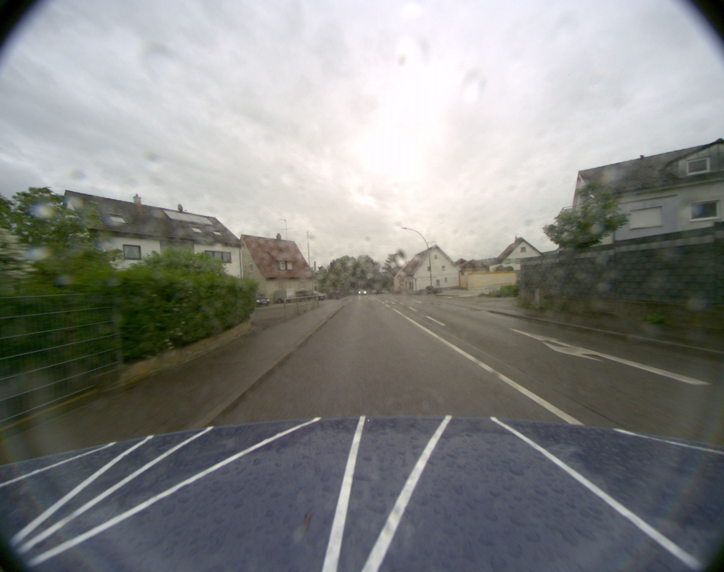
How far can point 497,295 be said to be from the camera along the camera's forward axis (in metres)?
26.5

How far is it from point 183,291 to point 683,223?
2634 centimetres

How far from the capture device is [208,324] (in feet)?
18.1

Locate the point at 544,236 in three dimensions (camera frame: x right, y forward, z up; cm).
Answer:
(971, 1361, 282)

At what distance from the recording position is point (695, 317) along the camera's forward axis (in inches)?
262

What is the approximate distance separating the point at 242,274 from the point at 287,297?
5.89 meters

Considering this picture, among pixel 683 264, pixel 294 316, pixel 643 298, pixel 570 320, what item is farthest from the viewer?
pixel 294 316

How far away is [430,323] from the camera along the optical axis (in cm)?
1136

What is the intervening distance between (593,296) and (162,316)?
13.4m

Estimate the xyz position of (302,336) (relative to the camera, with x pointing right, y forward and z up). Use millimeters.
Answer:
(-1990, 8263, -1556)

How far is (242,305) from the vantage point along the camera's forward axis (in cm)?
772

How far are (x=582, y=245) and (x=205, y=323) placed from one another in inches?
596

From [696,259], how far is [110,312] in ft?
42.0

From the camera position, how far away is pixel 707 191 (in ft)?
50.5

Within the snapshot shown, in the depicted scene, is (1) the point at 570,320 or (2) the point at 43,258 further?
(1) the point at 570,320

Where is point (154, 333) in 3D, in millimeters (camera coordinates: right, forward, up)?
(-3421, 4152, -720)

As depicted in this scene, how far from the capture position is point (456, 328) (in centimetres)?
973

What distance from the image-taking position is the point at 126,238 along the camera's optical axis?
2157 cm

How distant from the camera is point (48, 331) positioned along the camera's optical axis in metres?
3.19

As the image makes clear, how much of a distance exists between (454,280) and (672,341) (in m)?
47.4

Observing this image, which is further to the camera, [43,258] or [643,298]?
[643,298]

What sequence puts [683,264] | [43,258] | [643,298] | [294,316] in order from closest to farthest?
[43,258], [683,264], [643,298], [294,316]
